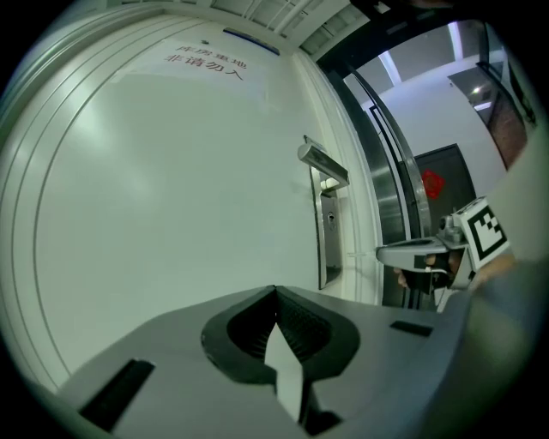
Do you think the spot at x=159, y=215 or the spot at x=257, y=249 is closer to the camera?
The spot at x=159, y=215
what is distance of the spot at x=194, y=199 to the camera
13.2 cm
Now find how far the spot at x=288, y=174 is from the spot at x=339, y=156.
19.7 cm
